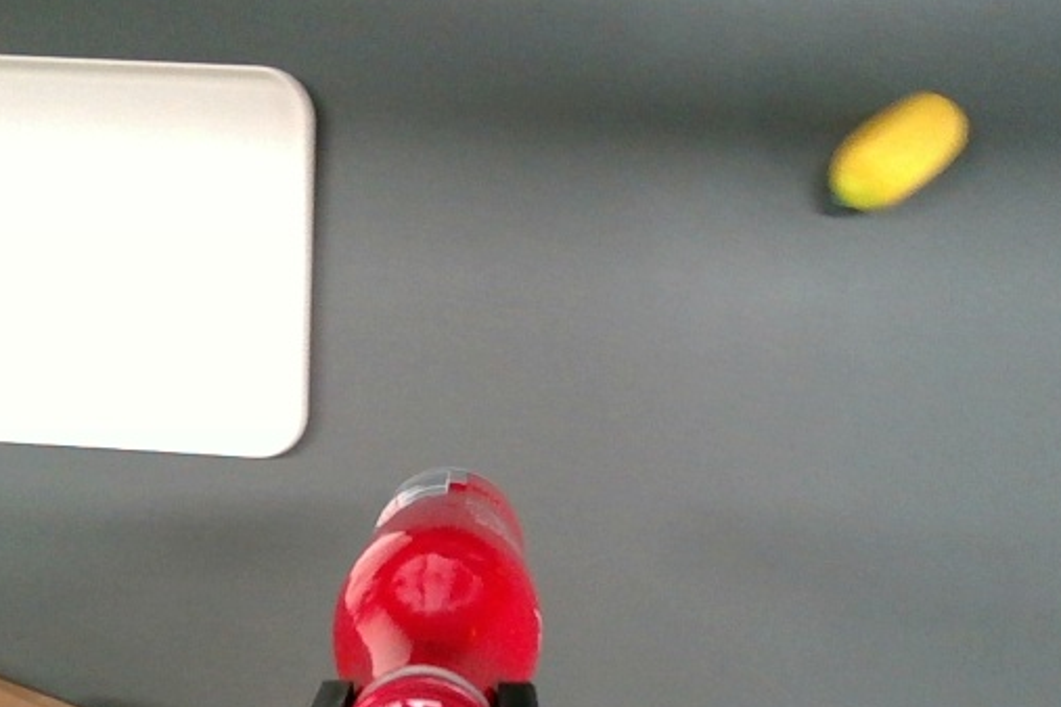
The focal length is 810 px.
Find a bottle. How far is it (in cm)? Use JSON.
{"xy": [436, 611], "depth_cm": 16.3}
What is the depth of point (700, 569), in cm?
59.5
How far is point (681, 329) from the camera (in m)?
0.567
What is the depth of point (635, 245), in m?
0.559
